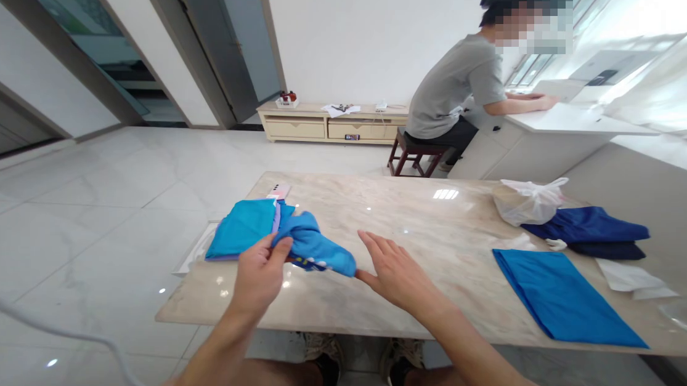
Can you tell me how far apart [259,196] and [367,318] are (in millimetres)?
619

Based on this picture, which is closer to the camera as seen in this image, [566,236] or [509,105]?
[566,236]

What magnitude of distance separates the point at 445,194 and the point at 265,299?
765 mm

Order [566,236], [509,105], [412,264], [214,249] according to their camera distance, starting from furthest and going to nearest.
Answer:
[509,105]
[566,236]
[214,249]
[412,264]

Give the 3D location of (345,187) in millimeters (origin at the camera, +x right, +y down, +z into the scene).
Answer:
(9, -29, 818)

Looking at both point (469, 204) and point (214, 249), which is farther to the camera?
point (469, 204)

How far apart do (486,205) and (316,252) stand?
0.736 metres

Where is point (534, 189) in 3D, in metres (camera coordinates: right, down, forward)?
(0.604, -0.015, 0.613)

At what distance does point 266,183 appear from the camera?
2.717ft

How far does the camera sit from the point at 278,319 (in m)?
0.428

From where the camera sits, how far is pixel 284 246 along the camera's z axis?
282 mm

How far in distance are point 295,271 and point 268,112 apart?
1.961 m

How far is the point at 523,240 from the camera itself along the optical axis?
613 mm

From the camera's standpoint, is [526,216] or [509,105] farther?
[509,105]

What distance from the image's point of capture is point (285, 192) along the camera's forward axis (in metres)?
0.757

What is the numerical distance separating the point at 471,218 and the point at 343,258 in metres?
0.573

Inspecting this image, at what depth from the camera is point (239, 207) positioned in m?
0.627

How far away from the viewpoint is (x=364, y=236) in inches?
14.55

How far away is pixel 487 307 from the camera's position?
17.77 inches

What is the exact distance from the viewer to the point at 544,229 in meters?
0.627

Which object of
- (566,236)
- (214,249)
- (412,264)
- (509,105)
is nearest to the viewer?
(412,264)

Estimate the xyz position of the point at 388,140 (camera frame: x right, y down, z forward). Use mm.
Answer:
(472, -734, 2011)

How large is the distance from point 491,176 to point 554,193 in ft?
1.530
